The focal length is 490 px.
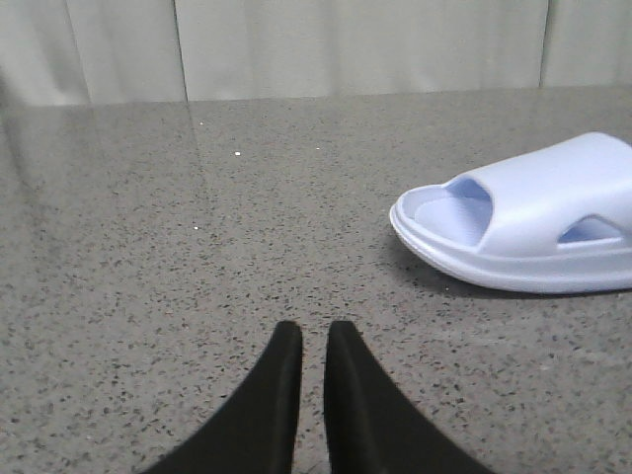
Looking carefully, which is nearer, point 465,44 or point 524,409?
point 524,409

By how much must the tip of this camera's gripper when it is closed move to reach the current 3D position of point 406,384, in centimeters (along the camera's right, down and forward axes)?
(3.7, 3.5, 8.1)

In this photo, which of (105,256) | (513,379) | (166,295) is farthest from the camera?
(105,256)

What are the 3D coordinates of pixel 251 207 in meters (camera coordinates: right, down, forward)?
(-0.047, -0.007, 0.346)

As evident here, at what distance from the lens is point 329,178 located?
38.7 centimetres

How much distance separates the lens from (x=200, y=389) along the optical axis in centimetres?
20.0

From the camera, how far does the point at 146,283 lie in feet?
0.88

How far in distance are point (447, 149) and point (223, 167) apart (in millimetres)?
197

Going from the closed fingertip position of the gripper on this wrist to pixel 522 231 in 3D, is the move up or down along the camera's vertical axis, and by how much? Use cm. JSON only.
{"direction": "up", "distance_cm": 2.6}

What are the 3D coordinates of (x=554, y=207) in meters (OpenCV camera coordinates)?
(0.113, -0.005, 0.233)

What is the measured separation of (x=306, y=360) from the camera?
8.31 inches

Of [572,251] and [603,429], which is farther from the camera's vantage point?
[572,251]

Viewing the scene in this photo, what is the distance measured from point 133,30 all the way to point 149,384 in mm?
476

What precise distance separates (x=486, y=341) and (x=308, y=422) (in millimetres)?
88

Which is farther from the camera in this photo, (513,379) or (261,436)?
(513,379)

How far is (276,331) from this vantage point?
4.14 inches

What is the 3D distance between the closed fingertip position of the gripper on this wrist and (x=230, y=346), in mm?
115

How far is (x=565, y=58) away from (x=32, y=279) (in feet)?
1.99

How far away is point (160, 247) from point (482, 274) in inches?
7.45

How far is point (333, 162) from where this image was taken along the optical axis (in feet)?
1.37

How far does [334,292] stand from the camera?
253 millimetres

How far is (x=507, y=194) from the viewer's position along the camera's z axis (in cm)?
24.7

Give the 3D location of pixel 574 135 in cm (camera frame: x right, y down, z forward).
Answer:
(23.5, -7.5, 44.9)

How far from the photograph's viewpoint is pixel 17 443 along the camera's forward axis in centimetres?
18.3

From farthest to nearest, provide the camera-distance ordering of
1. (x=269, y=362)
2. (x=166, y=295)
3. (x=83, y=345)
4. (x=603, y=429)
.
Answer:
(x=166, y=295)
(x=83, y=345)
(x=603, y=429)
(x=269, y=362)

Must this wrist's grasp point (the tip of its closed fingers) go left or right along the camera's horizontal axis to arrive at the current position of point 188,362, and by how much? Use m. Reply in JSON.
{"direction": "left", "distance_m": 0.056}

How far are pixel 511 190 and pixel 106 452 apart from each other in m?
0.21
